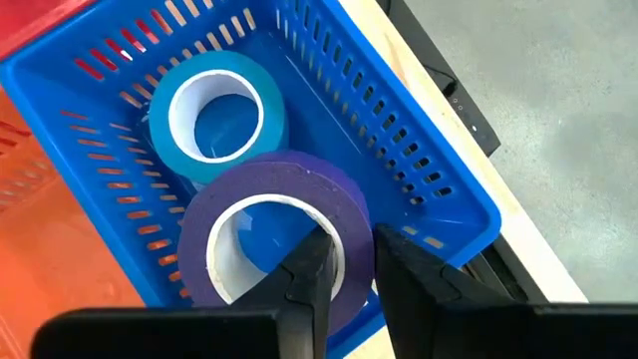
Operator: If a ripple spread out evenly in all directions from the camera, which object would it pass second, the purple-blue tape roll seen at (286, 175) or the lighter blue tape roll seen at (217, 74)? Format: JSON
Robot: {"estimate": "the lighter blue tape roll"}
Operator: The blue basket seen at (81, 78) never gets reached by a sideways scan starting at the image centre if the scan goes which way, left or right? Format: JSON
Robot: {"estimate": "right"}
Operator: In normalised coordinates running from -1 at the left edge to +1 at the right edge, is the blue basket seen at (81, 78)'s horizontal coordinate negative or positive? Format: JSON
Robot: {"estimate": "negative"}
